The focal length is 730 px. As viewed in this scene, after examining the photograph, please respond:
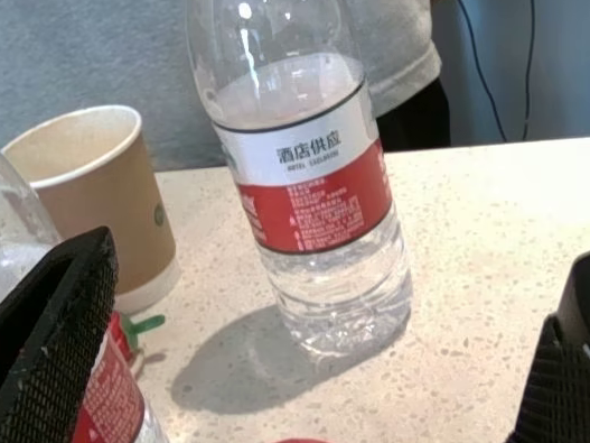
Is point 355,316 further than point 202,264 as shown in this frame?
No

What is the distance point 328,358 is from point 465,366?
6.4cm

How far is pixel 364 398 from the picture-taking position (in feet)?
1.010

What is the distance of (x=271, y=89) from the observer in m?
0.269

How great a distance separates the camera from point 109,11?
538mm

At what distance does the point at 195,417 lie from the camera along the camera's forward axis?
324mm

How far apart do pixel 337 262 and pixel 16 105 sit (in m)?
0.380

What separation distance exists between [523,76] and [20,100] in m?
1.246

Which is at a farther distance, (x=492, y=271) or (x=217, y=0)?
(x=492, y=271)

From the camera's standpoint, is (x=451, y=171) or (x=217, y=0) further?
(x=451, y=171)

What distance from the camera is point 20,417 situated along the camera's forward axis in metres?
0.077

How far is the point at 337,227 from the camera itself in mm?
294

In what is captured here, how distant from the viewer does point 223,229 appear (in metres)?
0.456

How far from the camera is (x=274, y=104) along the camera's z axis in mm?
271

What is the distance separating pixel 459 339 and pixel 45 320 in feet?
0.851

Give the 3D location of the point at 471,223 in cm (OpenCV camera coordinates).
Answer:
(9.6, 0.1, 39.0)

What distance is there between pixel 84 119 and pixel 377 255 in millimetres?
190

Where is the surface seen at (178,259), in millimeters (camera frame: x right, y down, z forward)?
(-67, 23, 422)

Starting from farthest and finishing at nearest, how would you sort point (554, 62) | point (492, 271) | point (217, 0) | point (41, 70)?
point (554, 62)
point (41, 70)
point (492, 271)
point (217, 0)

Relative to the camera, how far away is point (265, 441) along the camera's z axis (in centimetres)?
30.2

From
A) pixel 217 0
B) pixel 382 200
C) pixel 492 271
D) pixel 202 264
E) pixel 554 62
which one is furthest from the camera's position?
pixel 554 62

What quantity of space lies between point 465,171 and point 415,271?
0.096m

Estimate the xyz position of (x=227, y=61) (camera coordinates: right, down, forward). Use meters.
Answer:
(-0.024, -0.057, 0.267)
